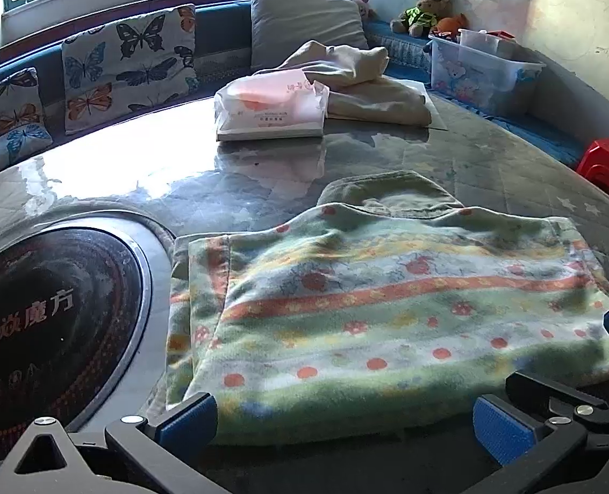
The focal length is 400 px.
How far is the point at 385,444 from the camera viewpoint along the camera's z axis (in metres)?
0.177

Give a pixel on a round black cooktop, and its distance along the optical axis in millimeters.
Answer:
(22,331), 241 millimeters

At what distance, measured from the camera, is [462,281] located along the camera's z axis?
231 mm

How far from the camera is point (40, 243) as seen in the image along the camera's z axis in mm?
319

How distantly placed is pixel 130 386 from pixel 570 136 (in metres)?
1.683

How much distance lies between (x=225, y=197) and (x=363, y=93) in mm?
274

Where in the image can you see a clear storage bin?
(484, 68)

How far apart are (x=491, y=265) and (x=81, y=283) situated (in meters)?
0.301

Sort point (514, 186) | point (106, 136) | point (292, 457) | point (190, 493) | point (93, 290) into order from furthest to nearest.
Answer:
point (106, 136), point (514, 186), point (93, 290), point (292, 457), point (190, 493)

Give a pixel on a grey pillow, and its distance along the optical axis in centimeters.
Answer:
(307, 24), 175.1 centimeters

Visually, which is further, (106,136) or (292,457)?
(106,136)

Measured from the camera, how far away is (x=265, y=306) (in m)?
0.219

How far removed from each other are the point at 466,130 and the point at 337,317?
38.9 cm

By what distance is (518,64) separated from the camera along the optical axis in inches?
48.47

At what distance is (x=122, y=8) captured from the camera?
1.745 m

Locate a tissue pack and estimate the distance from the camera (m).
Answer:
(269, 110), 0.427 m

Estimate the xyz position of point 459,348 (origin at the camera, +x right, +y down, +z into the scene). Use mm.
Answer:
(82, 53, 195)

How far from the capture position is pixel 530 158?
1.434 feet

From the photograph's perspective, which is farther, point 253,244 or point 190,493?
point 253,244

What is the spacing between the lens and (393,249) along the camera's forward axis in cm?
25.4

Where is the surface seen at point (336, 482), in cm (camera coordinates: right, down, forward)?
(1.3, 10.9, 16.3)
